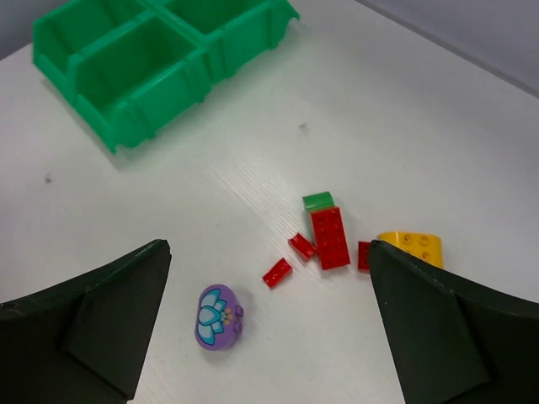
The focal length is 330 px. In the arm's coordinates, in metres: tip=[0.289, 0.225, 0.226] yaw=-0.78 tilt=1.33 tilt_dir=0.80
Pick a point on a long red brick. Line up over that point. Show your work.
Long red brick: at (330, 237)
Where the gripper would land: (281, 317)
Error right in the picture ≈ 0.054 m
Error up in the picture ≈ 0.075 m
Picture right, in the arm's axes = (cos(yaw), sin(yaw)) = (cos(-0.78), sin(-0.78)) = (0.711, -0.703)
Picture up, in the arm's axes = (-sin(yaw), cos(yaw)) = (0.703, 0.711)
Move = error right * picture right + error up * picture up = 0.054 * (0.711, -0.703) + 0.075 * (0.703, 0.711) = (0.091, 0.015) m
New position = tip + move = (0.289, 0.225) + (0.091, 0.015) = (0.380, 0.240) m
Distance to move = sqrt(0.091^2 + 0.015^2) = 0.092 m
Already lined up (within 0.02 m)? 0.092 >= 0.02, so no
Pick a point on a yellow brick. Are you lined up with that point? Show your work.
Yellow brick: at (413, 246)
Where the gripper would land: (281, 317)
Error right in the picture ≈ 0.129 m
Error up in the picture ≈ 0.056 m
Picture right, in the arm's axes = (cos(yaw), sin(yaw)) = (cos(-0.78), sin(-0.78)) = (0.711, -0.703)
Picture up, in the arm's axes = (-sin(yaw), cos(yaw)) = (0.703, 0.711)
Move = error right * picture right + error up * picture up = 0.129 * (0.711, -0.703) + 0.056 * (0.703, 0.711) = (0.131, -0.051) m
New position = tip + move = (0.289, 0.225) + (0.131, -0.051) = (0.420, 0.174) m
Distance to move = sqrt(0.131^2 + (-0.051)^2) = 0.141 m
Lined up (within 0.02 m)? 0.141 >= 0.02, so no
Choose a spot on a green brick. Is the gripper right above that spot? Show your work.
Green brick: at (318, 202)
Where the gripper would land: (281, 317)
Error right in the picture ≈ 0.045 m
Error up in the picture ≈ 0.118 m
Picture right, in the arm's axes = (cos(yaw), sin(yaw)) = (cos(-0.78), sin(-0.78)) = (0.711, -0.703)
Picture up, in the arm's axes = (-sin(yaw), cos(yaw)) = (0.703, 0.711)
Move = error right * picture right + error up * picture up = 0.045 * (0.711, -0.703) + 0.118 * (0.703, 0.711) = (0.115, 0.052) m
New position = tip + move = (0.289, 0.225) + (0.115, 0.052) = (0.404, 0.277) m
Distance to move = sqrt(0.115^2 + 0.052^2) = 0.126 m
Lined up (within 0.02 m)? 0.126 >= 0.02, so no
